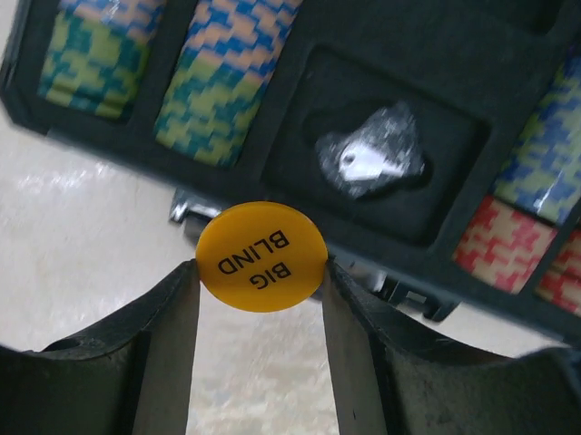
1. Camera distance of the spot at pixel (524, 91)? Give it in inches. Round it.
7 in
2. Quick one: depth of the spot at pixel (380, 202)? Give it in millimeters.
204 mm
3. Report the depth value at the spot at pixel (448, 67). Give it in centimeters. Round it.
18 cm
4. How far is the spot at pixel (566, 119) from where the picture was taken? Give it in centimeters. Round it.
18 cm
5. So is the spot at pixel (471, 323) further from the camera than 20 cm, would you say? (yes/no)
Yes
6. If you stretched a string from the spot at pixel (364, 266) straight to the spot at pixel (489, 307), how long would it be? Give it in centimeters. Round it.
7 cm
